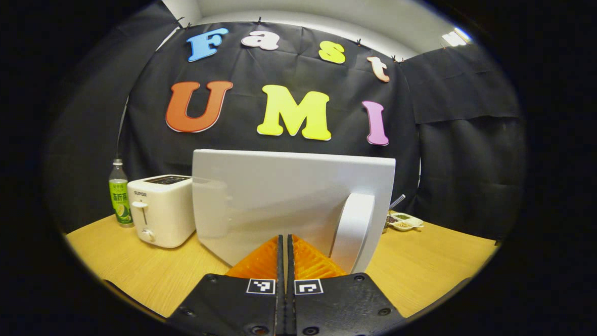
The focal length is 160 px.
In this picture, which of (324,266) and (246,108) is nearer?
(324,266)

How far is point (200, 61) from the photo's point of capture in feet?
1.771

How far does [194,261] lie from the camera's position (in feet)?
0.700

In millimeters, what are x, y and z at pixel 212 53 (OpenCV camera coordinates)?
(-450, -698, 557)

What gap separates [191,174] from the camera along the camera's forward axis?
0.544 metres

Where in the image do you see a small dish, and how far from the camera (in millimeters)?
(404, 221), 470 millimeters

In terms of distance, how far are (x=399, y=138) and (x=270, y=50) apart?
945mm

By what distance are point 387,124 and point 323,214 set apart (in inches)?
35.23

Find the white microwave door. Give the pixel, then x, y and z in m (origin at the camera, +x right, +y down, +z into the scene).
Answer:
[281, 199], at (-0.017, 0.036, 0.159)

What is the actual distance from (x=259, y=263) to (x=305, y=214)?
0.070 meters

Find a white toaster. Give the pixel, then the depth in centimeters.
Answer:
(162, 210), 21.2 centimeters

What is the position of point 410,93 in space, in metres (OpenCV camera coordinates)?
(0.869, -0.636, 0.897)

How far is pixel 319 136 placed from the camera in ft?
2.351

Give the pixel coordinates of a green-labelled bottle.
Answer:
[119, 194]

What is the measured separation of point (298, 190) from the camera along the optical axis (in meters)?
0.152

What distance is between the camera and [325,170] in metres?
0.143

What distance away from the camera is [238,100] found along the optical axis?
61.3 cm

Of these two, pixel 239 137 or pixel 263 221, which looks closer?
pixel 263 221

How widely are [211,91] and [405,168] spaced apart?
1.139 meters

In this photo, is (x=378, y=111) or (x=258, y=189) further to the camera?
(x=378, y=111)

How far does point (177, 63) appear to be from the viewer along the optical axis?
0.486 m
